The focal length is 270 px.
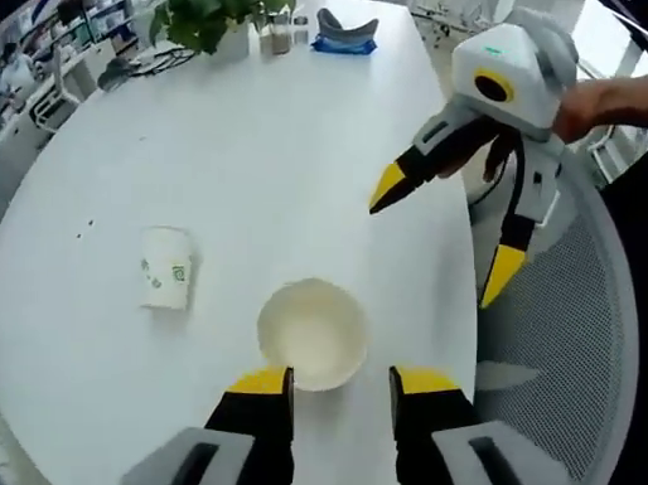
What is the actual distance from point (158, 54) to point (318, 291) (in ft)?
3.573

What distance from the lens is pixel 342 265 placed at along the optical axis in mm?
306

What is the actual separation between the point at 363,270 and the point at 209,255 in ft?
0.611

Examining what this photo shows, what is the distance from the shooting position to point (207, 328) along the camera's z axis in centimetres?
26.5

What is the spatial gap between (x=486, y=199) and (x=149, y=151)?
0.583 meters

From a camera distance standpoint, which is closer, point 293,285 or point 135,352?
point 293,285

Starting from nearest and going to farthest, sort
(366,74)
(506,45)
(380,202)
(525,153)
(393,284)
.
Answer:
(506,45)
(525,153)
(380,202)
(393,284)
(366,74)

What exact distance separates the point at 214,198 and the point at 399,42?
0.802m

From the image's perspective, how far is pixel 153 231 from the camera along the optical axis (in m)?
0.244

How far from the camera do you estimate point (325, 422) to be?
0.222 metres

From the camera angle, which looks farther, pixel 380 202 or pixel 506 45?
pixel 380 202

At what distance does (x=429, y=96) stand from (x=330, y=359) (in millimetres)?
573

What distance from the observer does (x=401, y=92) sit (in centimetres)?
49.8

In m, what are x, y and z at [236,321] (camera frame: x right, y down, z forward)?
(-0.096, 0.086, 0.270)

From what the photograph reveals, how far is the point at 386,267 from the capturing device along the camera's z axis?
305 millimetres

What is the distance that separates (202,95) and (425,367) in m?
0.647

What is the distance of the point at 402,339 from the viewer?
265 millimetres

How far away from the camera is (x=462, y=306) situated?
0.282 meters

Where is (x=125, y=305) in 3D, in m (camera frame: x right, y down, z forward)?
(-0.259, 0.080, 0.268)

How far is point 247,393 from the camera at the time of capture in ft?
0.273

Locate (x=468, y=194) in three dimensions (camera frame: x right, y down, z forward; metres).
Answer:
(0.227, -0.076, 0.373)

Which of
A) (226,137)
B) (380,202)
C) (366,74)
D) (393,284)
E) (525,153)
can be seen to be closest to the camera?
(525,153)

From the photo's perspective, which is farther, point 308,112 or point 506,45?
point 308,112
